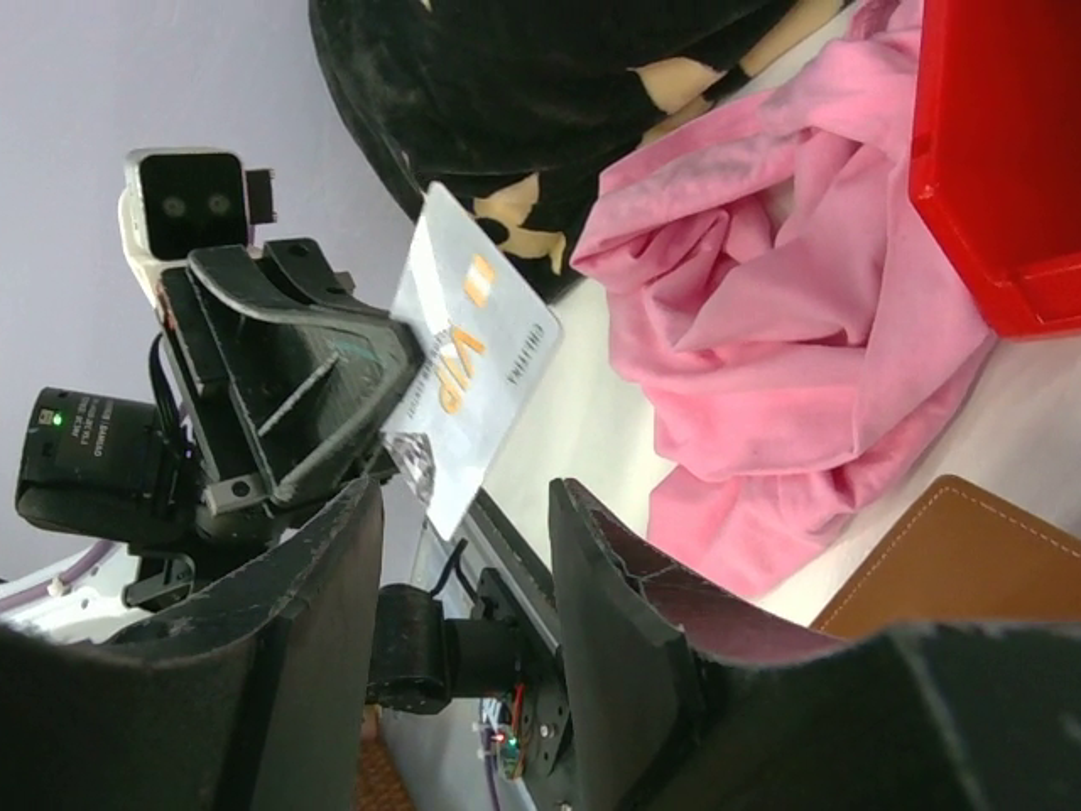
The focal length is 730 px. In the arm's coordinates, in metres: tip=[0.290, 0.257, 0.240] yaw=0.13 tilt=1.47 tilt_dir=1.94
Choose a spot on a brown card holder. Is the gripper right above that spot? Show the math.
Brown card holder: at (973, 561)
Spot straight below the gripper: (1069, 567)
Error right in the image ≈ -0.020 m
Error up in the image ≈ 0.006 m
Image right, in the arm's axes = (cos(yaw), sin(yaw)) = (cos(0.13), sin(0.13)) = (0.992, 0.130)
Image up, in the arm's axes = (-sin(yaw), cos(yaw)) = (-0.130, 0.992)
Move = error right × image right + error up × image up = -0.020 × (0.992, 0.130) + 0.006 × (-0.130, 0.992) = (-0.021, 0.003) m
Target = tip + move = (0.290, 0.257) + (-0.021, 0.003) = (0.269, 0.260) m
Distance to move = √((-0.021)² + 0.003²) = 0.021 m
Lined up (within 0.02 m)? 0.021 ≥ 0.02, so no
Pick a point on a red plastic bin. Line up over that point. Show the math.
Red plastic bin: at (1054, 117)
Spot straight below the gripper: (1069, 567)
Error right in the image ≈ 0.039 m (measured in the arm's xy plane; from this camera angle, the point appears left of the landing spot)
Error up in the image ≈ 0.146 m
Image right, in the arm's axes = (cos(yaw), sin(yaw)) = (cos(0.13), sin(0.13)) = (0.992, 0.130)
Image up, in the arm's axes = (-sin(yaw), cos(yaw)) = (-0.130, 0.992)
Move = error right × image right + error up × image up = 0.039 × (0.992, 0.130) + 0.146 × (-0.130, 0.992) = (0.020, 0.150) m
Target = tip + move = (0.290, 0.257) + (0.020, 0.150) = (0.310, 0.407) m
Distance to move = √(0.020² + 0.150²) = 0.151 m
Lined up before the move (within 0.02 m)? 0.151 ≥ 0.02, so no
